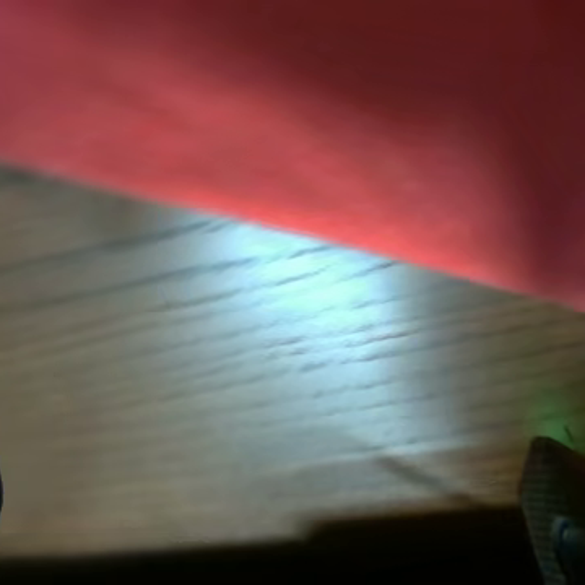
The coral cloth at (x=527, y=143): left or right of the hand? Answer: right
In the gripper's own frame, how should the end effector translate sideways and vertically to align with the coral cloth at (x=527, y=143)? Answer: right: 0.05 metres; up: 0.05 metres
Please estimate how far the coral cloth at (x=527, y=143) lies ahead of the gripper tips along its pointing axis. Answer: roughly 0.04 metres
